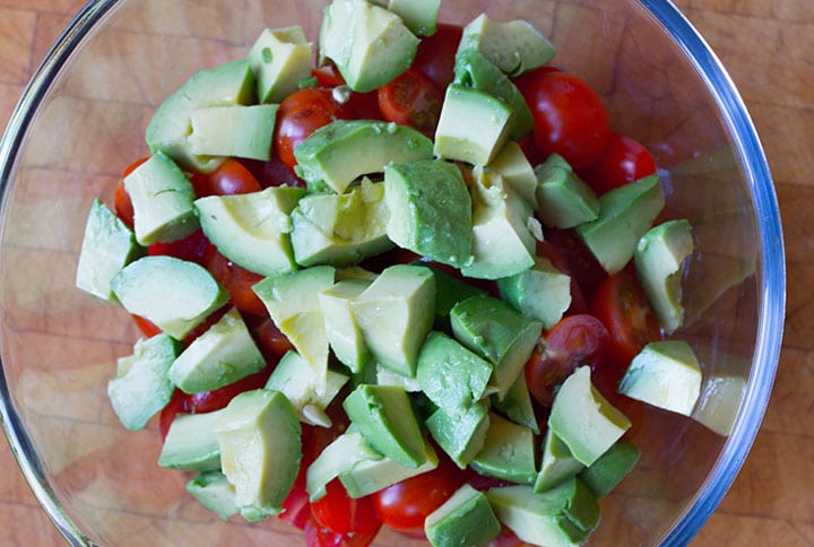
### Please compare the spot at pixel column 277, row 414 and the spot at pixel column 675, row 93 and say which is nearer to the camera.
The spot at pixel column 277, row 414

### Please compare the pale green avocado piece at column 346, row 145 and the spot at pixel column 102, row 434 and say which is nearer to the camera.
The pale green avocado piece at column 346, row 145

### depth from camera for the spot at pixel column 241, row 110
357 mm

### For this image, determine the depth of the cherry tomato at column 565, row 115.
364 mm

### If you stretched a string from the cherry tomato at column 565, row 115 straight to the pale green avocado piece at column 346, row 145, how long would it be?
65 mm

